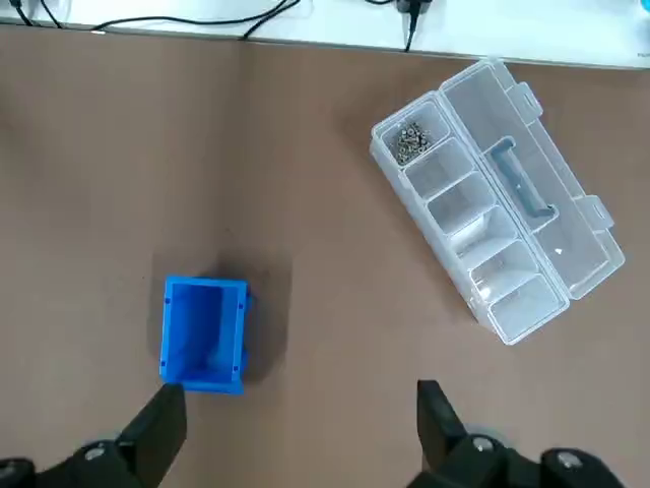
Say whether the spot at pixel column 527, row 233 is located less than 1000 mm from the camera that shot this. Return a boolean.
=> true
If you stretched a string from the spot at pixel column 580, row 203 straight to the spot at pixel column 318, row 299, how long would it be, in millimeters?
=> Estimated: 413 mm.
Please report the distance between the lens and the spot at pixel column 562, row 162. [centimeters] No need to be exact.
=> Estimated at 56 cm.
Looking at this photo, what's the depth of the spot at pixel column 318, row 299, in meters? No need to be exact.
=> It's roughly 0.63 m from the lens.
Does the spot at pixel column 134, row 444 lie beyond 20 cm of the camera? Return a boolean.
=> false
